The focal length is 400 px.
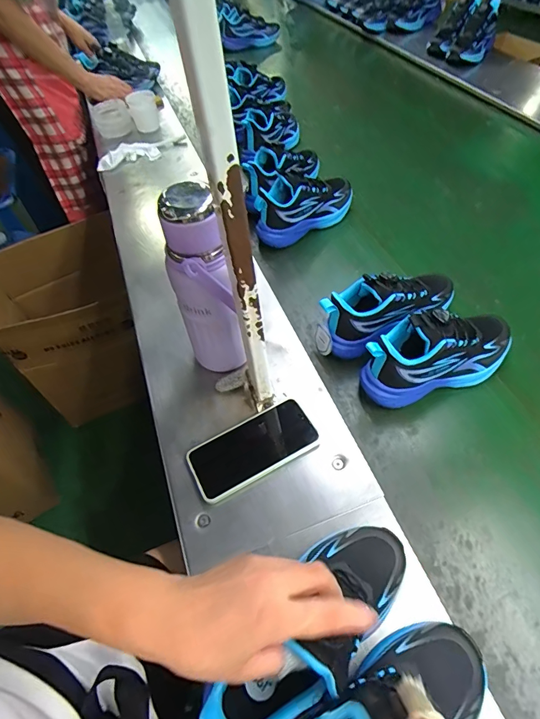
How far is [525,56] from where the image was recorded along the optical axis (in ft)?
6.587

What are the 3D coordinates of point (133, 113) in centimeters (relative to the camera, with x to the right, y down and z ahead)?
(-37.7, -68.2, 111.4)

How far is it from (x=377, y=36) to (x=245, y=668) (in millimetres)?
1924

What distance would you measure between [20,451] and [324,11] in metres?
2.241

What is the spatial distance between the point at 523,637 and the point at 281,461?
0.974 ft

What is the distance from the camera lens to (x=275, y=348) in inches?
24.16

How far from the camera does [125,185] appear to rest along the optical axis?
0.955m

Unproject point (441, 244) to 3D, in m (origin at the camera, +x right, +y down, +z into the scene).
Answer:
(0.320, -0.215, 0.754)

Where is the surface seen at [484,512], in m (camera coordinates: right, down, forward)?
(0.257, 0.184, 0.482)

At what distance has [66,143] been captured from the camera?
43.49 inches

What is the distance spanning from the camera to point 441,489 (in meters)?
0.498

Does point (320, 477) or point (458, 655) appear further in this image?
point (320, 477)

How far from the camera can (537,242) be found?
793 millimetres

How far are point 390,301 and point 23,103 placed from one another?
3.358ft

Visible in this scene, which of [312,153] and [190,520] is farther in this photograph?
[312,153]

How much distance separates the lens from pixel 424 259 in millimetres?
734

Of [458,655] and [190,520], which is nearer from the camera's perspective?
[458,655]

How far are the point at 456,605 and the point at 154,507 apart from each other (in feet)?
3.626

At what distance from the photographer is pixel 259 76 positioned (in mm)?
1153

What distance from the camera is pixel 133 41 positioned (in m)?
1.832

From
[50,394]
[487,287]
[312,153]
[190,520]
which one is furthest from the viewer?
[50,394]

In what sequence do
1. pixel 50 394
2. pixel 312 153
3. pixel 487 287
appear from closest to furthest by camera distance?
1. pixel 487 287
2. pixel 312 153
3. pixel 50 394

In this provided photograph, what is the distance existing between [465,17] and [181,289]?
1.409 metres
